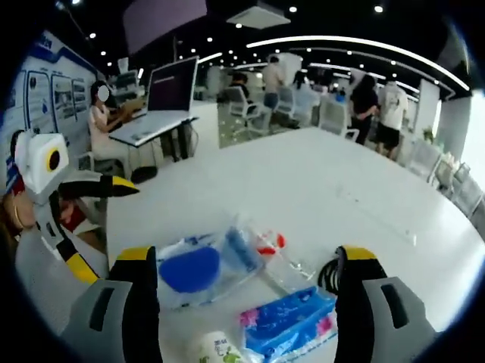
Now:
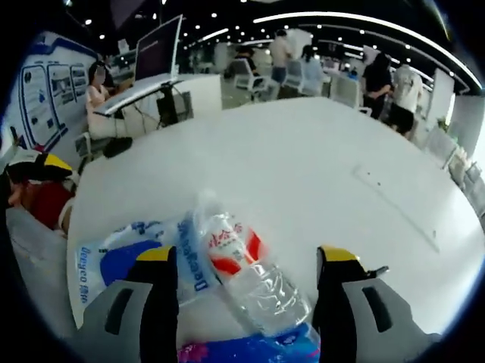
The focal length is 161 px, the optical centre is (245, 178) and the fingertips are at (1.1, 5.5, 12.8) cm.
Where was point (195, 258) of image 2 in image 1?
[243, 253]
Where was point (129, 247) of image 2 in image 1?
[184, 256]
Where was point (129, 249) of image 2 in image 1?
[186, 257]
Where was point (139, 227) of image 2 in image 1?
[191, 239]
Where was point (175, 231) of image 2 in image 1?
[224, 239]
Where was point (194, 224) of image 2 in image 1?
[239, 234]
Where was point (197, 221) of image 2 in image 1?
[240, 232]
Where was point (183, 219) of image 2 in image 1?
[229, 231]
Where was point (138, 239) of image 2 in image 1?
[191, 248]
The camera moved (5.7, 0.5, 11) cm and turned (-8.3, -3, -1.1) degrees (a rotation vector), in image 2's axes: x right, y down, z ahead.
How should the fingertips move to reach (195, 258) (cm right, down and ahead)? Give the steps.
In image 1: (243, 253)
Lens distortion: too large to triangulate
Estimated depth ≈ 13.3 cm
Right of the camera ≈ -4.8 cm
Down from the camera ≈ 7.5 cm
Offset = (right, down, depth) - fingertips = (-4.8, 7.5, 13.3) - (1.1, 5.5, 12.8) = (-5.9, 2.0, 0.5) cm
Would closing now pinch that exact spot? no
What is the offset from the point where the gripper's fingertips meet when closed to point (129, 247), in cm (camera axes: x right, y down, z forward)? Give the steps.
In image 1: (184, 256)
Lens distortion: too large to triangulate
Estimated depth ≈ 14.9 cm
Right of the camera ≈ -14.7 cm
Down from the camera ≈ 8.7 cm
Offset = (right, down, depth) - fingertips = (-14.7, 8.7, 14.9) - (1.1, 5.5, 12.8) = (-15.8, 3.2, 2.1) cm
Would closing now pinch that exact spot? no
